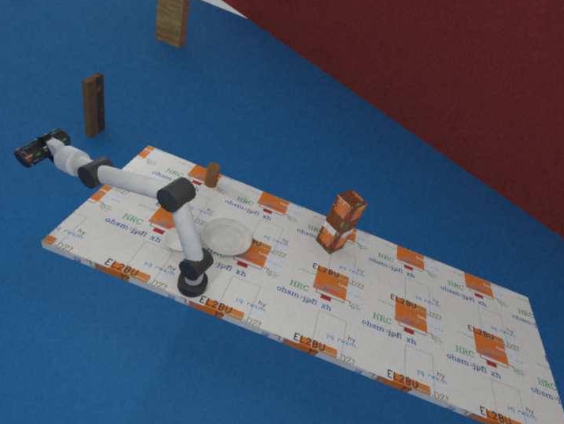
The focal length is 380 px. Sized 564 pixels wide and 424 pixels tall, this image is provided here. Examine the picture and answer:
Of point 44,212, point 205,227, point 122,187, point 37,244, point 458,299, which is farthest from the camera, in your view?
point 44,212

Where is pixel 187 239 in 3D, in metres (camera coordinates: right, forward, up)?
(-0.225, 0.909, -0.066)

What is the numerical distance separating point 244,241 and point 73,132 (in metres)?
1.854

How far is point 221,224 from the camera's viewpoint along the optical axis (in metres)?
1.214

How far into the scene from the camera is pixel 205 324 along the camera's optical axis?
5.708 feet

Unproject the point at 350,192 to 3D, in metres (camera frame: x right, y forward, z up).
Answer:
(0.218, 1.194, 0.060)

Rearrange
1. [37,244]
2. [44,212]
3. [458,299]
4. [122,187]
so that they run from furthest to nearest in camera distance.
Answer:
[44,212], [37,244], [458,299], [122,187]

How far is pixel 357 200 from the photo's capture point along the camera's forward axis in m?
1.174

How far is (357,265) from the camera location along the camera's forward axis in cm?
127.2

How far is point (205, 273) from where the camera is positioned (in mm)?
1033

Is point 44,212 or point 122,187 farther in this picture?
point 44,212

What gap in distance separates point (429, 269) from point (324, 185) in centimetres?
153.2

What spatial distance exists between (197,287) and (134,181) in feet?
1.028

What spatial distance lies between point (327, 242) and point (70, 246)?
75.5 centimetres

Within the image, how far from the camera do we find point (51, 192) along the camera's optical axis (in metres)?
2.055

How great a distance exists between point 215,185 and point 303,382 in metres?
0.962

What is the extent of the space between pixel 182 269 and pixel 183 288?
0.062 m

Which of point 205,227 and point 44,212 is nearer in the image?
point 205,227

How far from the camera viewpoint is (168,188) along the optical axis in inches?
33.01

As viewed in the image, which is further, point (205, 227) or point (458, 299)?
point (458, 299)

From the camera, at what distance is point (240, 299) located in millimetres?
1046

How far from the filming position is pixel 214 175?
1315 mm

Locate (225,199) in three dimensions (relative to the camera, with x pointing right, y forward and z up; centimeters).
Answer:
(-19.6, 132.8, 4.4)
